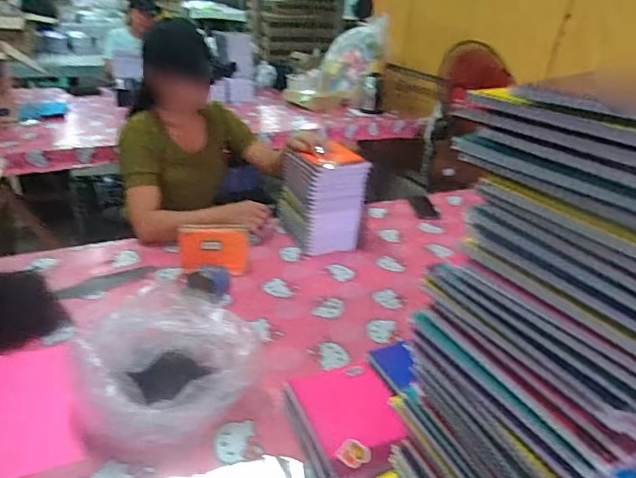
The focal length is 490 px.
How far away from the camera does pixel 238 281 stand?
1.212 metres

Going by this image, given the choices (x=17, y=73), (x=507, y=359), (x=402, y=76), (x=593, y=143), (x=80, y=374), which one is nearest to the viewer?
(x=593, y=143)

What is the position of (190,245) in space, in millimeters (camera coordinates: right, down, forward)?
(-315, 16, 1201)

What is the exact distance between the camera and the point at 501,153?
1.204ft

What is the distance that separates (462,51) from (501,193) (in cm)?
227.7

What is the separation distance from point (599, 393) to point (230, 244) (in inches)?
39.76

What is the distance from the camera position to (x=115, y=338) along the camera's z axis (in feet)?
2.746

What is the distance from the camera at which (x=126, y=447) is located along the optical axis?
729 millimetres

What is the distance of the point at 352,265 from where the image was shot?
1.277 meters

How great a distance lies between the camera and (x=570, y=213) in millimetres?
330

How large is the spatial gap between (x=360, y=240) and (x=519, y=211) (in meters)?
1.023

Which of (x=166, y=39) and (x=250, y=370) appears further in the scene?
(x=166, y=39)

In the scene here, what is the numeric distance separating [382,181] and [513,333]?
261.0 centimetres

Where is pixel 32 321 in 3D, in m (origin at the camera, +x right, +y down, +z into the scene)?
(-0.683, 0.197, 1.168)

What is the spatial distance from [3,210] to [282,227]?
1855 mm

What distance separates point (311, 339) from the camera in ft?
3.343

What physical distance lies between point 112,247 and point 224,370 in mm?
678

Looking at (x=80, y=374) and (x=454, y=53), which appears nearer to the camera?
(x=80, y=374)

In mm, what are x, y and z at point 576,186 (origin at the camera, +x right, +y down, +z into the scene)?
(172, -35, 321)

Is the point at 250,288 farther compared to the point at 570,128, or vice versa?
the point at 250,288

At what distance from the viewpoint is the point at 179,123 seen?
1493mm

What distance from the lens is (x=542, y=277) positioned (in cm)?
35.7

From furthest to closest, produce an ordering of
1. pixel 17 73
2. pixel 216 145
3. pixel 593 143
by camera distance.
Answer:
pixel 17 73, pixel 216 145, pixel 593 143
